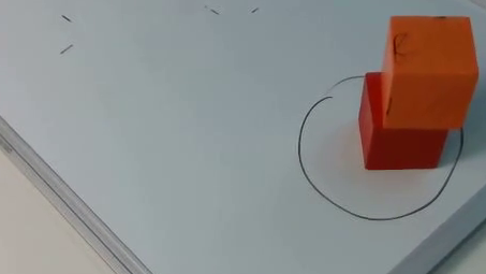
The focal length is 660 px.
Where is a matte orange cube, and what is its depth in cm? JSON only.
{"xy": [429, 78], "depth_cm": 39.8}
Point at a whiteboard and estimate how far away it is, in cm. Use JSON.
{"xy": [152, 63], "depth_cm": 56.6}
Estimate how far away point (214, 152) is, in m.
0.504
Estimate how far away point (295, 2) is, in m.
0.598
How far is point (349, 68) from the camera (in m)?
0.543
